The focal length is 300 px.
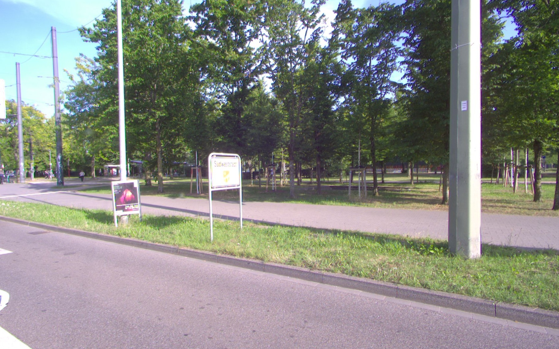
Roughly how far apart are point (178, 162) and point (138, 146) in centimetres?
410

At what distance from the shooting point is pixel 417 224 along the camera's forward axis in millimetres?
7128

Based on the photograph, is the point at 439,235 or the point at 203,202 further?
the point at 203,202

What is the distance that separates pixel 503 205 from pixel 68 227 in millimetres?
13493

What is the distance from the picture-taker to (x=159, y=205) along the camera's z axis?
11.7 m

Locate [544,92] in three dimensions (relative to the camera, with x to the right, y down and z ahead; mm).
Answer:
(6132, -1831, 7082)

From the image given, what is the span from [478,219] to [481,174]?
659 millimetres

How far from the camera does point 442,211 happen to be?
359 inches

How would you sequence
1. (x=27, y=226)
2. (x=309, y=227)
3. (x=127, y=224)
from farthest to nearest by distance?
(x=27, y=226), (x=127, y=224), (x=309, y=227)

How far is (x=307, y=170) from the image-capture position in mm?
47752

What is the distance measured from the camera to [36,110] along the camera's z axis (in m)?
42.4

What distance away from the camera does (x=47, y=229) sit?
8596 millimetres

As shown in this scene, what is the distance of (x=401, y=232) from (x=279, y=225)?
275 cm

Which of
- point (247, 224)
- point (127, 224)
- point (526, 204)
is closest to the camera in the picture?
point (247, 224)

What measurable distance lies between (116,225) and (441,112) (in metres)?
11.2

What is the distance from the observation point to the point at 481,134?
15.1ft

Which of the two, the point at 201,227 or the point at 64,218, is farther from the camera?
the point at 64,218

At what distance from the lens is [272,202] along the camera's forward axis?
11.9 metres

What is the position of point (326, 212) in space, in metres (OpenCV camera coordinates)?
(1.42, 1.10, 9.17)

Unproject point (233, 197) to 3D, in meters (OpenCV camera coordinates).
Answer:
(-2.16, 1.05, 13.93)

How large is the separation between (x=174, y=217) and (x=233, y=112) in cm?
732

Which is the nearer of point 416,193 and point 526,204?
point 526,204

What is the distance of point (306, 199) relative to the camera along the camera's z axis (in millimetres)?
12414
